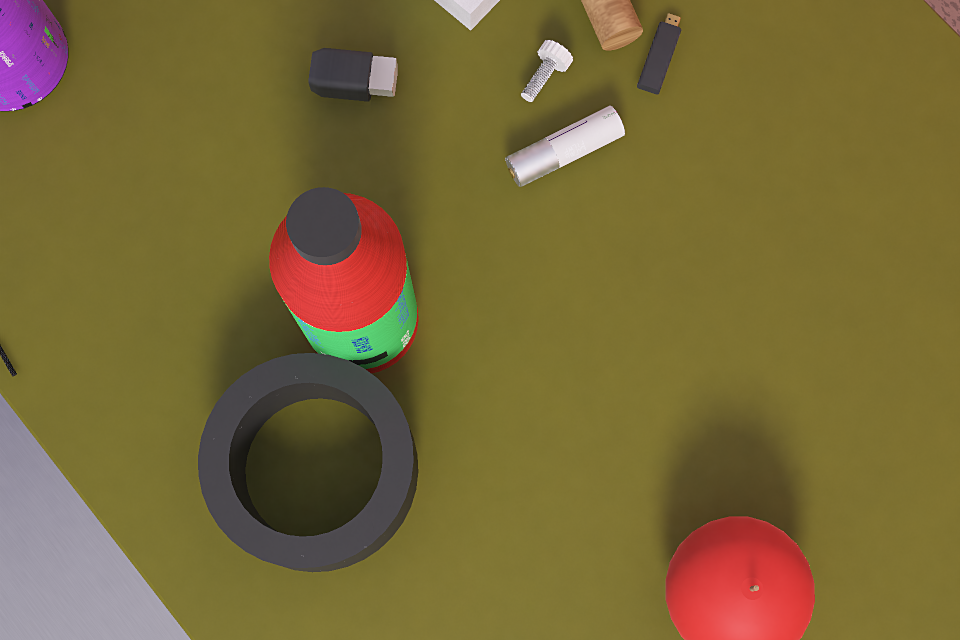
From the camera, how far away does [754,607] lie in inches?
25.19

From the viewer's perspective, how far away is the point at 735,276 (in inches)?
29.26

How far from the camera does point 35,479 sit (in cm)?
147.9

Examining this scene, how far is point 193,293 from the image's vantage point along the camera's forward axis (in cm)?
74.3

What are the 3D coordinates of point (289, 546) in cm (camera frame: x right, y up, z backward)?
(-9.3, -11.0, -66.5)

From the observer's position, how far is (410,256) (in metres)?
0.747

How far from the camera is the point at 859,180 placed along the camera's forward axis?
29.72 inches

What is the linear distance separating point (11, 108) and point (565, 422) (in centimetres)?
35.1

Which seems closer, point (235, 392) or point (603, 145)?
point (235, 392)

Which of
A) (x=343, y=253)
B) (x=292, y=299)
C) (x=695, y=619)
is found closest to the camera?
(x=343, y=253)

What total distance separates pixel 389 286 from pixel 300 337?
0.142 m

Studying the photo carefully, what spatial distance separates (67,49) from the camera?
768 millimetres

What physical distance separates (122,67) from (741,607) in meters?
0.446

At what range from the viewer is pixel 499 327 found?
0.738 meters

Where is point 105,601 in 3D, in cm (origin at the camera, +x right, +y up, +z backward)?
(-39.7, -29.8, -145.0)

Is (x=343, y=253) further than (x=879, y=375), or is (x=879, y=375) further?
(x=879, y=375)

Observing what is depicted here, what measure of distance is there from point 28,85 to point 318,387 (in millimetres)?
234
